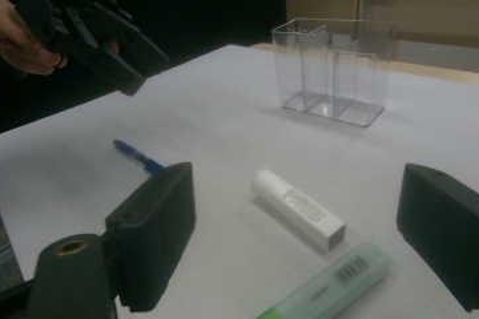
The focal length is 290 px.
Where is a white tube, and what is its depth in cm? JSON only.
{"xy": [297, 208], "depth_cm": 22.2}
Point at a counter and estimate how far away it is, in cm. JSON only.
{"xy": [455, 133], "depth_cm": 30.7}
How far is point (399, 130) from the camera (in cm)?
32.4
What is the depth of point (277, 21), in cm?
137.0
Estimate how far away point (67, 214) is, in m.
0.277
